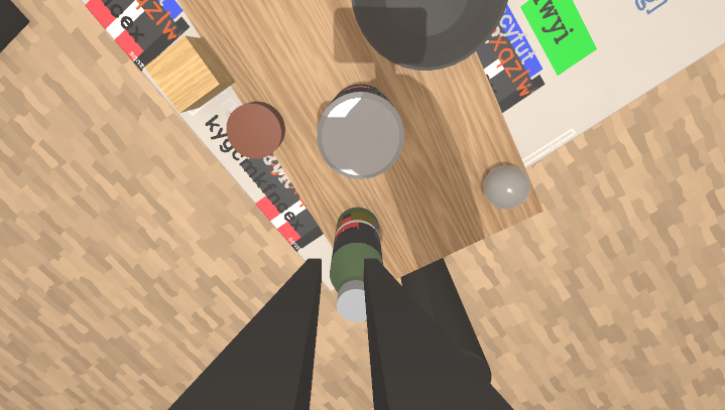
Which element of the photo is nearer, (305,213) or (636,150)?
(305,213)

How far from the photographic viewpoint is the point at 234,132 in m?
0.387

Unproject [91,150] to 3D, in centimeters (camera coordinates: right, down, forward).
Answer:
(-88.8, -17.9, 124.7)

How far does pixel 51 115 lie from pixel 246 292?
857mm

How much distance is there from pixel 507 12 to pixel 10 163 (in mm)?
1582

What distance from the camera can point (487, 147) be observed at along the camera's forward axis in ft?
1.367

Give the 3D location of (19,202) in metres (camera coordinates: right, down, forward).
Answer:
(-1.183, -0.007, 1.308)

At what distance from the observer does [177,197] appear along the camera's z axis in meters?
1.304

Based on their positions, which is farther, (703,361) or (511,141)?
(703,361)

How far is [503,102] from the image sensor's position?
1.316ft

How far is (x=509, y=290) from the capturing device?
1.431 metres

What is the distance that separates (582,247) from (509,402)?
71.7cm

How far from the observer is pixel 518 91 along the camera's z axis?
0.398m

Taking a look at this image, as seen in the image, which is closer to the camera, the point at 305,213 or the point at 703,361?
the point at 305,213

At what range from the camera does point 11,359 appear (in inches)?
60.47

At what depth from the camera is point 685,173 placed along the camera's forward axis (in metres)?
1.285

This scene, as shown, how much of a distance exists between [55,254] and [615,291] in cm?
202.1
